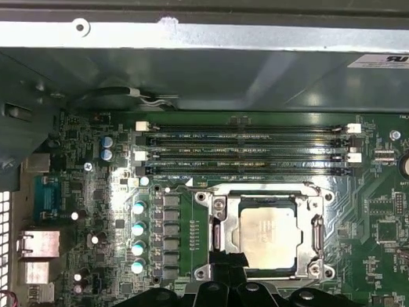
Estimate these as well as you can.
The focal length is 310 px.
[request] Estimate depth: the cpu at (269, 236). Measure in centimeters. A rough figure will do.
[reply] It's roughly 22 centimeters from the lens.
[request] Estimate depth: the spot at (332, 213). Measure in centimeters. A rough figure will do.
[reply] It's roughly 23 centimeters from the lens.
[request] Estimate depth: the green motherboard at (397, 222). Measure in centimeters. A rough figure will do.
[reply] It's roughly 23 centimeters from the lens.
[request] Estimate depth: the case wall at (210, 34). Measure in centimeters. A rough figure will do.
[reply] It's roughly 8 centimeters from the lens.
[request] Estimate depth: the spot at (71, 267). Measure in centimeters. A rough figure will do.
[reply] It's roughly 23 centimeters from the lens.
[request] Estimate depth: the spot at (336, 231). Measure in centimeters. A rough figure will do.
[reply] It's roughly 23 centimeters from the lens.
